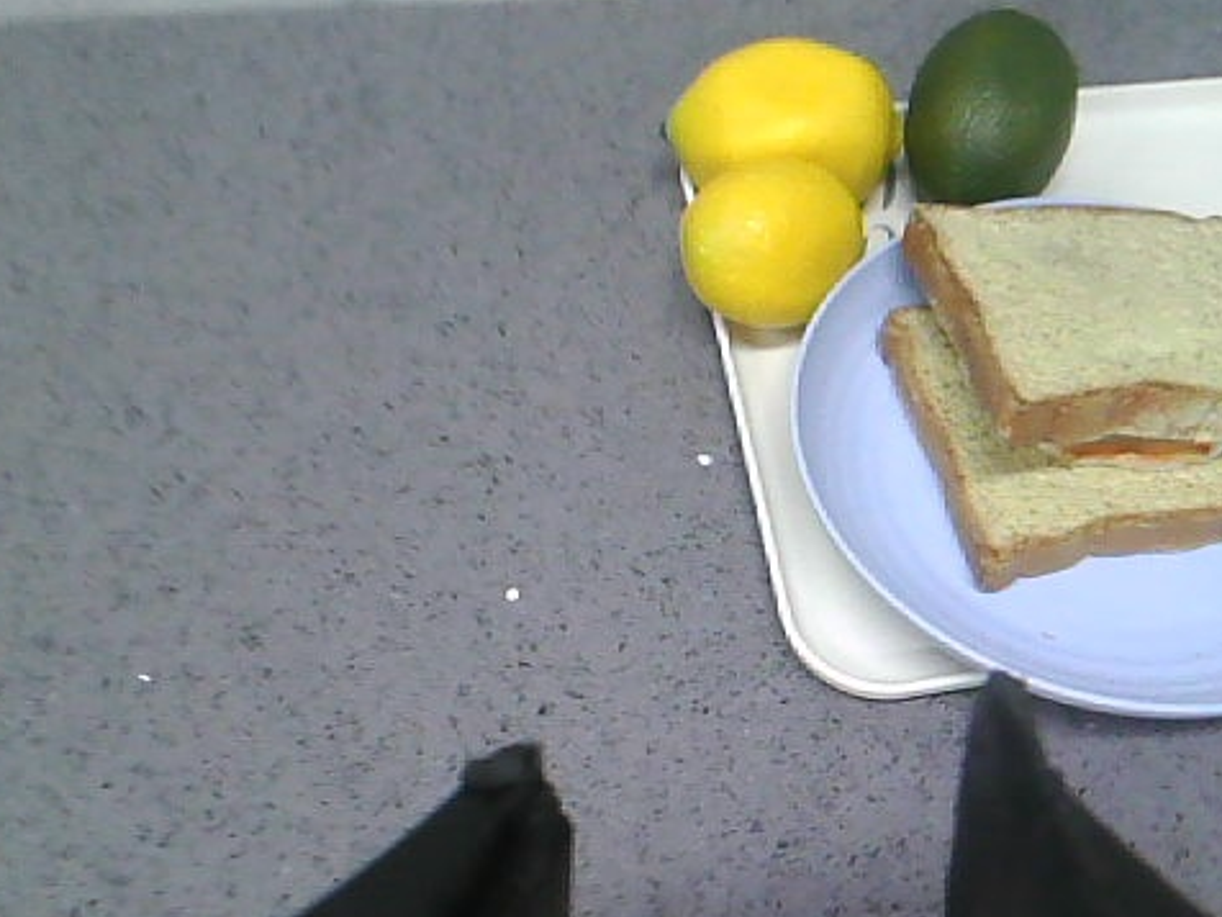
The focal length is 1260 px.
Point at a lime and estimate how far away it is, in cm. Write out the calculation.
Location: (992, 104)
Endpoints: (910, 98), (1073, 118)
Apparent size = sqrt((1073 - 910)**2 + (118 - 98)**2) = 164 px
Real size ~ 6.3 cm
Distance = focal length * real size / apparent size = 1260 * 6.3 / 164 = 48.4 cm
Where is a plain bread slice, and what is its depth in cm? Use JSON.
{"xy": [1133, 319], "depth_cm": 41.0}
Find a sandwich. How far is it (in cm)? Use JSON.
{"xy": [1120, 484], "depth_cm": 41.8}
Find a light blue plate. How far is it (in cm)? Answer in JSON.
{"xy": [1171, 628], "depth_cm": 41.7}
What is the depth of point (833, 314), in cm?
45.0
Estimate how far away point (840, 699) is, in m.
0.408
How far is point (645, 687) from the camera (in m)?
0.405
